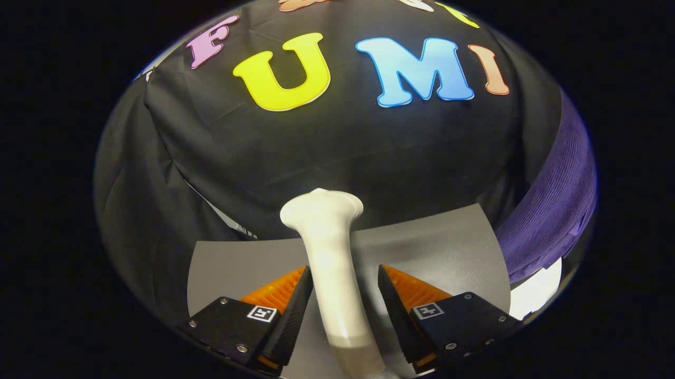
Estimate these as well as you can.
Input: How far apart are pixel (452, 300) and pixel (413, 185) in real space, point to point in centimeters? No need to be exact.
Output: 65 cm
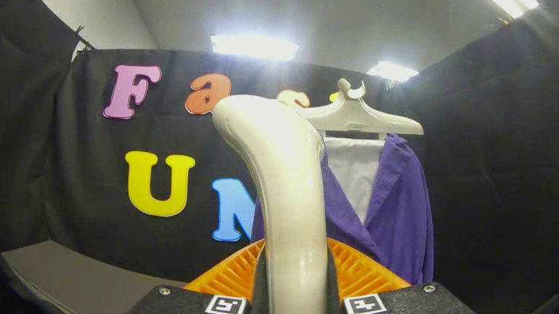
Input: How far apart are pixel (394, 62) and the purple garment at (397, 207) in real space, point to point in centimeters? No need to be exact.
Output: 339 cm
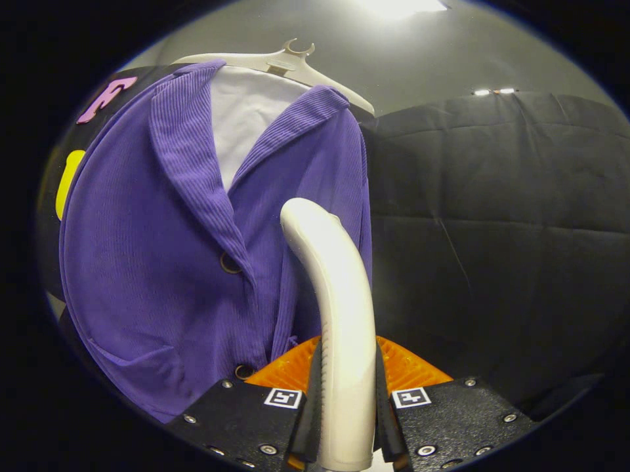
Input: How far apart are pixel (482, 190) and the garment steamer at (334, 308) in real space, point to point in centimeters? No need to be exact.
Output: 60 cm
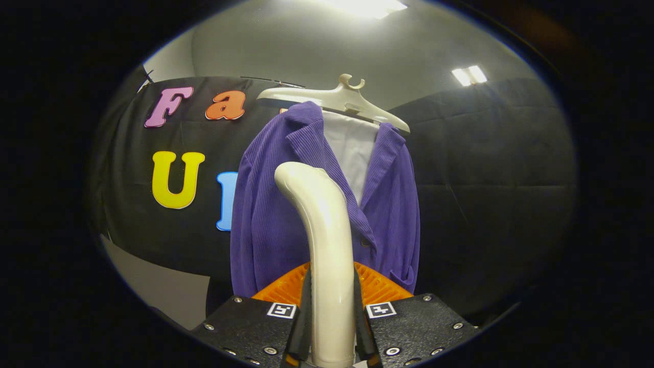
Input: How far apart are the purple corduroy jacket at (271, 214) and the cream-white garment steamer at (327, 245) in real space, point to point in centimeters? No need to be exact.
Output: 14 cm
